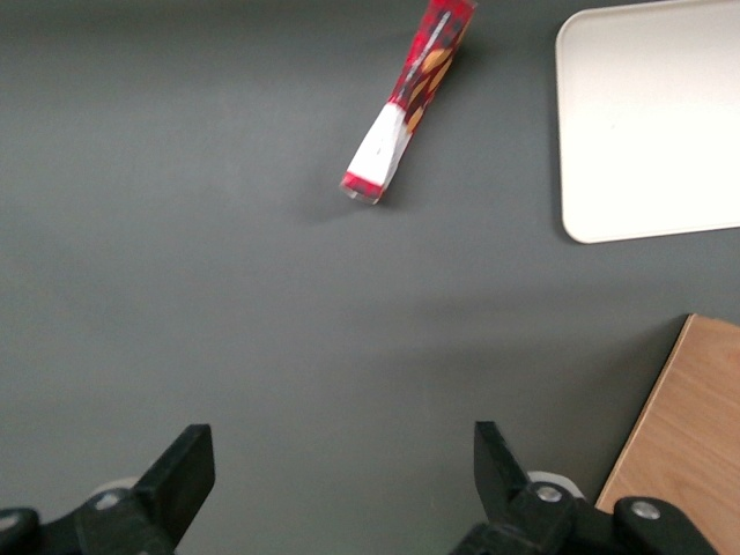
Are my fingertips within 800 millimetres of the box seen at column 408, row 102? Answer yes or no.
Yes.
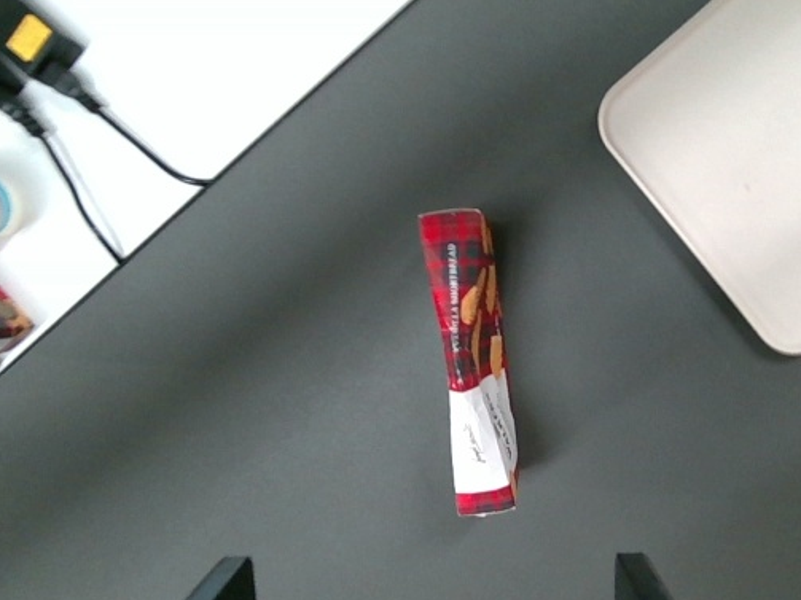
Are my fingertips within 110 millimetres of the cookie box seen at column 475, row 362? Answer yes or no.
No.
